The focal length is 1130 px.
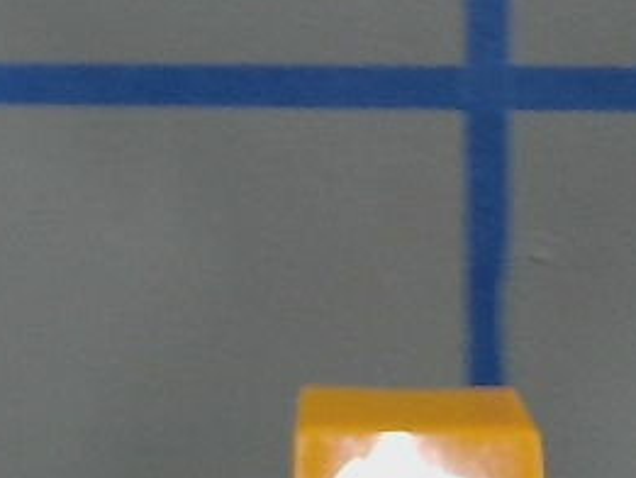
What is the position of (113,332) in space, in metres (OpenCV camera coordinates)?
(-0.049, 0.022, 0.274)

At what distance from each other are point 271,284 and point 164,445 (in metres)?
0.047

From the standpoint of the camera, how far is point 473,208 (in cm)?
25.9

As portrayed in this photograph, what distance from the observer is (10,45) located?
26.8 centimetres

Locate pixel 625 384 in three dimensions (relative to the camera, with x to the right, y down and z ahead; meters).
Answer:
(0.070, 0.033, 0.260)

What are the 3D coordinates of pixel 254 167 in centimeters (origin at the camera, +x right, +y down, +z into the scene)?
(-1.5, -1.7, 26.3)

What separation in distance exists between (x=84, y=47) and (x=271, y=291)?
73 millimetres

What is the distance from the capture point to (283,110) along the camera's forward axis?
260 mm

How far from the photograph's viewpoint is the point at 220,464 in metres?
0.274

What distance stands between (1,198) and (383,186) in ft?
0.305

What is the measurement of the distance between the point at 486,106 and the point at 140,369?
103mm

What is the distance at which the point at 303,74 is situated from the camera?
259 mm

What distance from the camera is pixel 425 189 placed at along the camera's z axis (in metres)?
0.260

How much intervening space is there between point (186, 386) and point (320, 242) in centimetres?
4.7

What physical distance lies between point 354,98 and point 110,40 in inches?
2.35

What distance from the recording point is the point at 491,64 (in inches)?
9.99

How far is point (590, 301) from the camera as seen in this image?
0.847 feet

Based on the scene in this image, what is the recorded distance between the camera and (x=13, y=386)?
11.00 inches
